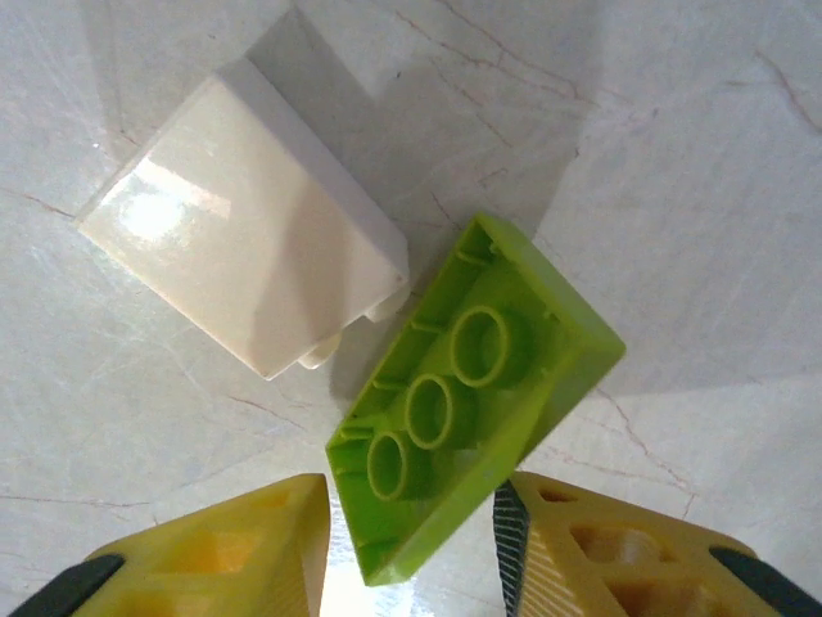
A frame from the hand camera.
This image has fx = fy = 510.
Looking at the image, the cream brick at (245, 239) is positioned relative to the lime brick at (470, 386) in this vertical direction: up.
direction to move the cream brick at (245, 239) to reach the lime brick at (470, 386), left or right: right
